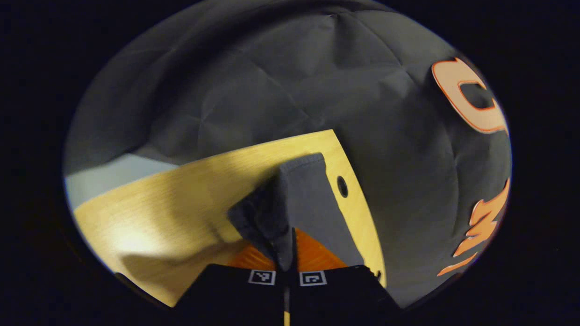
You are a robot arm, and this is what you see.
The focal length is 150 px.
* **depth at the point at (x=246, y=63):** 361mm
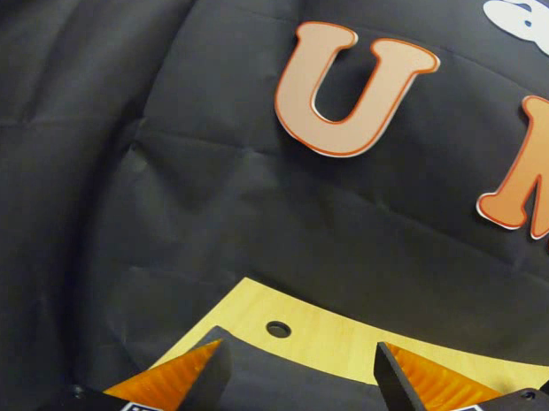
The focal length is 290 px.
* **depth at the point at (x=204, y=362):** 116mm
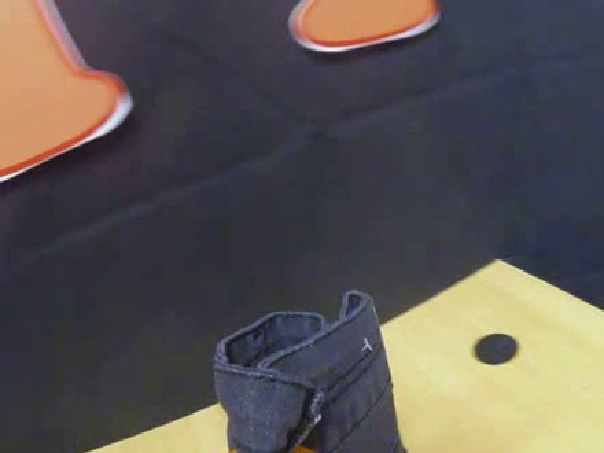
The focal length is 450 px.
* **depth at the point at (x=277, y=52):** 389mm
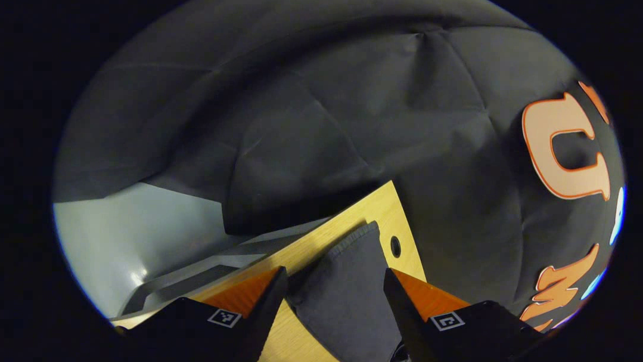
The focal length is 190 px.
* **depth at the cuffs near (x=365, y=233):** 302mm
